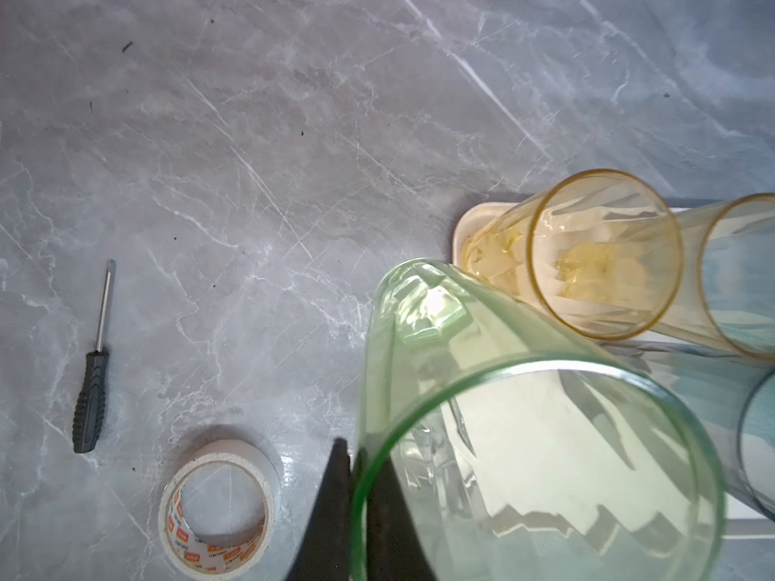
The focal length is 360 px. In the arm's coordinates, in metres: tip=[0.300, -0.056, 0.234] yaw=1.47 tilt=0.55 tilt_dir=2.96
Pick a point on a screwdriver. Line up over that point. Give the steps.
Screwdriver: at (87, 423)
Where the gripper would land: (344, 340)
Offset right in the image: about -0.206 m
Offset up in the image: about -0.056 m
Image right, in the arm's axes = (cos(yaw), sin(yaw)) = (cos(1.47), sin(1.47)) = (0.101, 0.995)
Image up, in the arm's axes = (-sin(yaw), cos(yaw)) = (-0.995, 0.101)
Move = offset right * image right + offset up * image up = -0.206 * (0.101, 0.995) + (-0.056) * (-0.995, 0.101) = (0.035, -0.211) m
Target = tip + move = (0.300, -0.056) + (0.035, -0.211) = (0.335, -0.267) m
Length of the move = sqrt(0.035^2 + (-0.211)^2) = 0.214 m
Lined up already (within 0.02 m)? 0.214 >= 0.02, so no
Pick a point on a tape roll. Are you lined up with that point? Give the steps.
Tape roll: at (208, 562)
Where the gripper would land: (344, 340)
Offset right in the image: about -0.109 m
Offset up in the image: about -0.161 m
Image right, in the arm's axes = (cos(yaw), sin(yaw)) = (cos(1.47), sin(1.47)) = (0.101, 0.995)
Image up, in the arm's axes = (-sin(yaw), cos(yaw)) = (-0.995, 0.101)
Move = offset right * image right + offset up * image up = -0.109 * (0.101, 0.995) + (-0.161) * (-0.995, 0.101) = (0.149, -0.125) m
Target = tip + move = (0.300, -0.056) + (0.149, -0.125) = (0.449, -0.181) m
Length of the move = sqrt(0.149^2 + (-0.125)^2) = 0.194 m
Lined up (within 0.02 m)? 0.194 >= 0.02, so no
